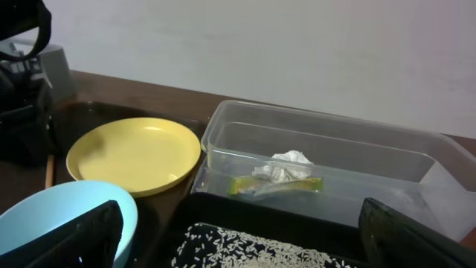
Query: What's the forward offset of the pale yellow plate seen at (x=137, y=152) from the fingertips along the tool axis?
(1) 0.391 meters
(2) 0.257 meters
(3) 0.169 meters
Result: 2
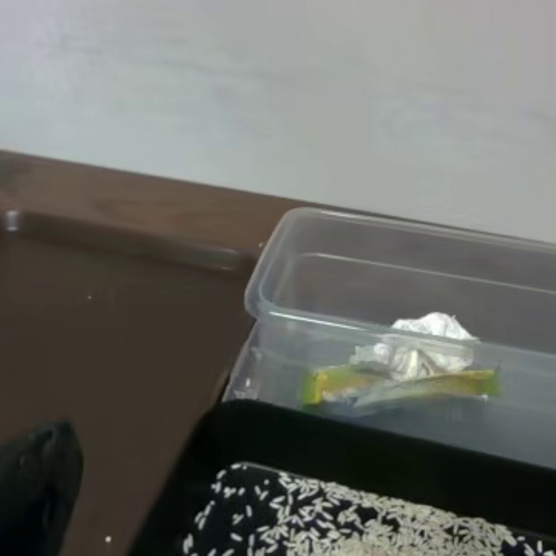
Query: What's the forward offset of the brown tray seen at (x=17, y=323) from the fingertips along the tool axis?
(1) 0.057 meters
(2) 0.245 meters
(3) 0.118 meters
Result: 2
